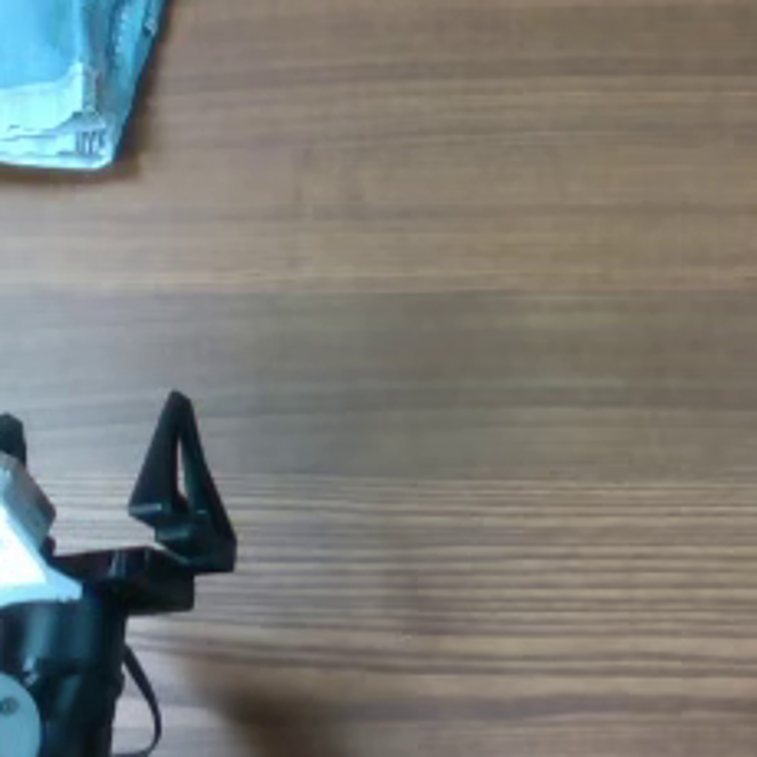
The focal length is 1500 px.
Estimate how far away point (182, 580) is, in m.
0.720
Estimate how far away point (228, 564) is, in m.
0.728
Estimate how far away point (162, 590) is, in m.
0.702
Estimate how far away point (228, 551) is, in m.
0.726
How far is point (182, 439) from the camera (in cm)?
73.7
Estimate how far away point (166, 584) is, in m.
0.705
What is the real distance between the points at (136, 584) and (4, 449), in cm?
13.0
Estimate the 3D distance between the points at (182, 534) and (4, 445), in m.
0.131
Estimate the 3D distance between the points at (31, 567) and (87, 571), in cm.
3.5
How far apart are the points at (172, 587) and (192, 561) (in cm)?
1.8
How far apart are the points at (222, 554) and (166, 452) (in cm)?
5.6
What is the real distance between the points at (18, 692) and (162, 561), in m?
0.134
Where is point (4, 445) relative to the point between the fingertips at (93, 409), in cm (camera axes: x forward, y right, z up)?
0.9, -4.8, -1.9
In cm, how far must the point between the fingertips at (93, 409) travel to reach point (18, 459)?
5.2
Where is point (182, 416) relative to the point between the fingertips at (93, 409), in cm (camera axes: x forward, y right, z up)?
-2.0, 4.9, -0.3
